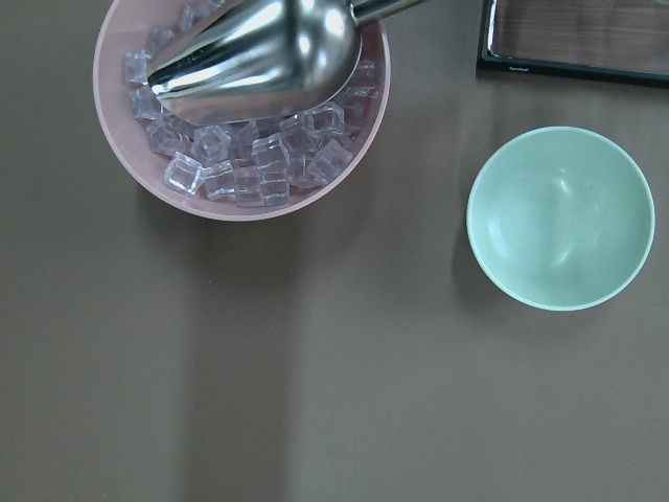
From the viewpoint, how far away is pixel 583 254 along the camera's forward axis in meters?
0.393

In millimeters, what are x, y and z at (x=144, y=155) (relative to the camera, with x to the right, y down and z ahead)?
(-141, -70, 357)

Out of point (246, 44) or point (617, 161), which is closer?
point (246, 44)

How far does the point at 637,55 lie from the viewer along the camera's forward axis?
0.409m

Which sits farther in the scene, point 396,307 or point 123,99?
point 396,307

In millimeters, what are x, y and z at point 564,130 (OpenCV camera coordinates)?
(170, -89, 359)

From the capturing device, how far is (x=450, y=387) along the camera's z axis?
1.344ft

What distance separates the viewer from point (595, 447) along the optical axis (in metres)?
0.405

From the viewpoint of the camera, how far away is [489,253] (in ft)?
1.264

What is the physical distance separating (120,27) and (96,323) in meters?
0.241

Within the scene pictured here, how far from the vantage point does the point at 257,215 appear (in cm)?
32.3

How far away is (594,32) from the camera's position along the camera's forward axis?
411mm

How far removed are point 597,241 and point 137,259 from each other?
1.262 ft

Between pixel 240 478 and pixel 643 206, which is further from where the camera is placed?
pixel 240 478

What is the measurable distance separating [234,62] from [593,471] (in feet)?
1.405

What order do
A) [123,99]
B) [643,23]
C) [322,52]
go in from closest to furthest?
[322,52]
[123,99]
[643,23]

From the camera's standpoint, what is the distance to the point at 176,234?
0.420 meters

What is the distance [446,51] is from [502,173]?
0.404 feet

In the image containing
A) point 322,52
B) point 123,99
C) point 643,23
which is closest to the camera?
point 322,52

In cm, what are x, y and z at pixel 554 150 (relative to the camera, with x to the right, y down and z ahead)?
(17.1, -7.8, 37.8)

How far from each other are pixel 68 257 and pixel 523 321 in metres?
0.396

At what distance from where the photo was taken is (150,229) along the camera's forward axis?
42.1 cm

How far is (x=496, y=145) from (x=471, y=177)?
0.034 metres
